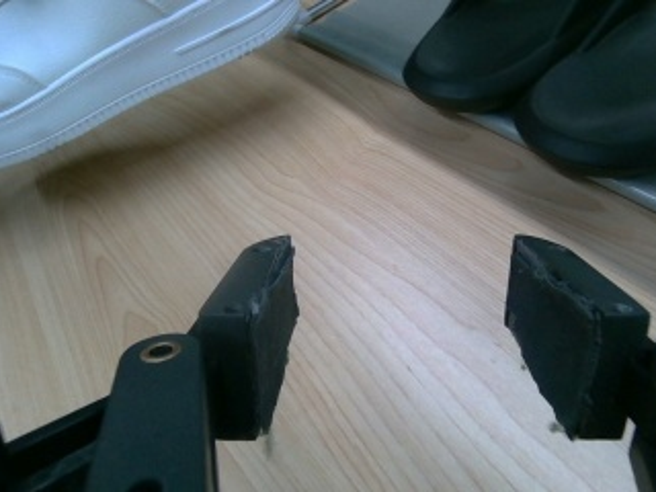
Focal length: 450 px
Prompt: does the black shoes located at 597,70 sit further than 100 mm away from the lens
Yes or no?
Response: Yes

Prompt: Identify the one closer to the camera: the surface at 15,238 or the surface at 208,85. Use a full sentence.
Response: When the surface at 15,238 and the surface at 208,85 are compared by distance to the camera, the closer is the surface at 15,238.

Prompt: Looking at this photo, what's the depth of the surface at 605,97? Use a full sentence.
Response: The distance from the camera to the surface at 605,97 is 212 mm.

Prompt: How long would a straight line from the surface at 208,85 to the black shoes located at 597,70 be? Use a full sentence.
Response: A straight line from the surface at 208,85 to the black shoes located at 597,70 would be 311 mm long.

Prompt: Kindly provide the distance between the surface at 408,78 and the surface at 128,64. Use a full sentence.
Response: A straight line from the surface at 408,78 to the surface at 128,64 would be 166 mm long.

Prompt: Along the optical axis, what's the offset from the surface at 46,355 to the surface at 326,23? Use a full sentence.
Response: From the viewpoint, the surface at 326,23 is farther than the surface at 46,355 by approximately 132 mm.

